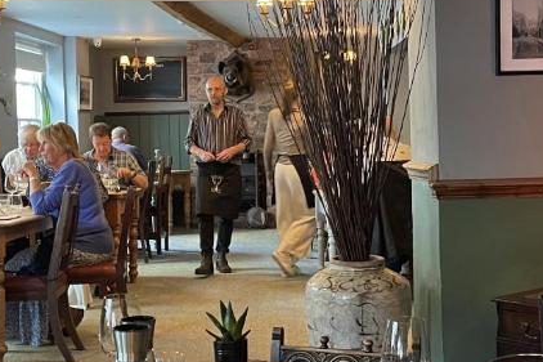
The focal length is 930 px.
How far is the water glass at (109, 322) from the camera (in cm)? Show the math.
Edges: (116, 293), (105, 353)
Physical size ≈ 12.7 cm
Size in pixels = √((116 − 105)² + (353 − 293)²) = 61 px
Distance from the camera = focal length × physical size ÷ size in pixels = 930 × 12.7 ÷ 61 = 193.6 cm
